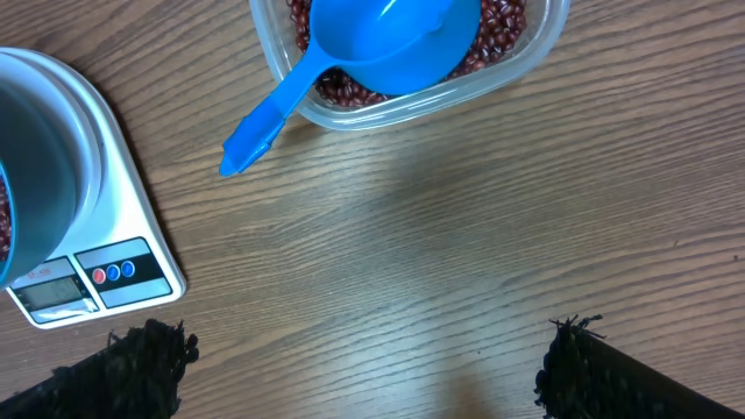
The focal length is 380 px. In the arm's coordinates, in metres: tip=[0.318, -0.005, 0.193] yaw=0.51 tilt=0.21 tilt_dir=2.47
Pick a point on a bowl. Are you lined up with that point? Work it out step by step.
Bowl: pixel (454, 97)
Where the gripper would land: (391, 192)
Offset right in the image ≈ 0.035 m
Offset up in the image ≈ 0.066 m
Image right, in the arm's axes = (cos(yaw), sin(yaw)) = (cos(0.51), sin(0.51)) = (0.873, 0.488)
Image up, in the arm's axes = (-sin(yaw), cos(yaw)) = (-0.488, 0.873)
Move = offset right · image right + offset up · image up = 0.035 · (0.873, 0.488) + 0.066 · (-0.488, 0.873) = (-0.002, 0.075) m
New position = tip + move = (0.318, -0.005) + (-0.002, 0.075) = (0.316, 0.070) m
Length of the move = √((-0.002)² + 0.075²) = 0.075 m
Lined up (within 0.02 m)? 0.075 ≥ 0.02, so no
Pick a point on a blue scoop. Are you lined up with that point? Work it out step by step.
Blue scoop: pixel (408, 51)
Where the gripper would land: (391, 192)
Offset right in the image ≈ 0.009 m
Offset up in the image ≈ 0.086 m
Image right, in the arm's axes = (cos(yaw), sin(yaw)) = (cos(0.51), sin(0.51)) = (0.873, 0.488)
Image up, in the arm's axes = (-sin(yaw), cos(yaw)) = (-0.488, 0.873)
Move = offset right · image right + offset up · image up = 0.009 · (0.873, 0.488) + 0.086 · (-0.488, 0.873) = (-0.034, 0.079) m
New position = tip + move = (0.318, -0.005) + (-0.034, 0.079) = (0.284, 0.074) m
Length of the move = √((-0.034)² + 0.079²) = 0.086 m
Lined up (within 0.02 m)? 0.086 ≥ 0.02, so no
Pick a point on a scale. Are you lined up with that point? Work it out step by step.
Scale: pixel (110, 274)
Where the gripper would land: (391, 192)
Offset right in the image ≈ -0.231 m
Offset up in the image ≈ -0.073 m
Image right, in the arm's axes = (cos(yaw), sin(yaw)) = (cos(0.51), sin(0.51)) = (0.873, 0.488)
Image up, in the arm's axes = (-sin(yaw), cos(yaw)) = (-0.488, 0.873)
Move = offset right · image right + offset up · image up = -0.231 · (0.873, 0.488) + (-0.073) · (-0.488, 0.873) = (-0.166, -0.176) m
New position = tip + move = (0.318, -0.005) + (-0.166, -0.176) = (0.152, -0.181) m
Length of the move = √((-0.166)² + (-0.176)²) = 0.242 m
Lined up (within 0.02 m)? 0.242 ≥ 0.02, so no
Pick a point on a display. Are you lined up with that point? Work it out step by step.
Display: pixel (52, 292)
Where the gripper would land: (391, 192)
Offset right in the image ≈ -0.288 m
Offset up in the image ≈ -0.092 m
Image right, in the arm's axes = (cos(yaw), sin(yaw)) = (cos(0.51), sin(0.51)) = (0.873, 0.488)
Image up, in the arm's axes = (-sin(yaw), cos(yaw)) = (-0.488, 0.873)
Move = offset right · image right + offset up · image up = -0.288 · (0.873, 0.488) + (-0.092) · (-0.488, 0.873) = (-0.207, -0.221) m
New position = tip + move = (0.318, -0.005) + (-0.207, -0.221) = (0.111, -0.226) m
Length of the move = √((-0.207)² + (-0.221)²) = 0.303 m
Lined up (within 0.02 m)? 0.303 ≥ 0.02, so no
